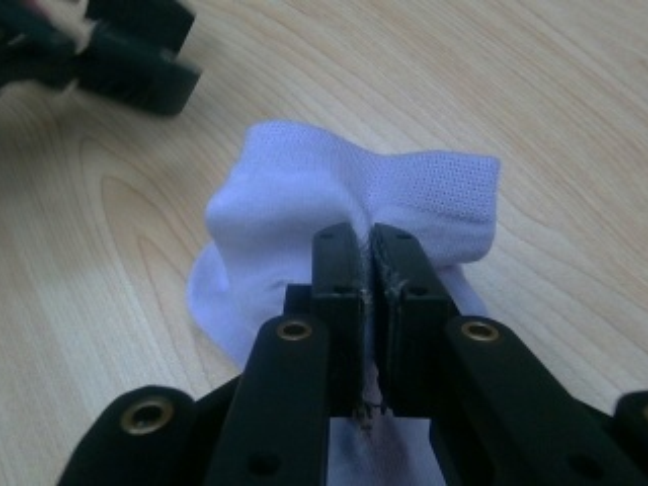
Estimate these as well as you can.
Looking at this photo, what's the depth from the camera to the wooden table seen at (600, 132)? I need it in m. 0.186
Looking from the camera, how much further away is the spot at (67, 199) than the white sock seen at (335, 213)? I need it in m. 0.094
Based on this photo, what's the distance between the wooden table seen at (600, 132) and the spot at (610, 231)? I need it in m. 0.047
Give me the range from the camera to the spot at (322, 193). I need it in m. 0.098
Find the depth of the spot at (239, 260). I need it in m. 0.116
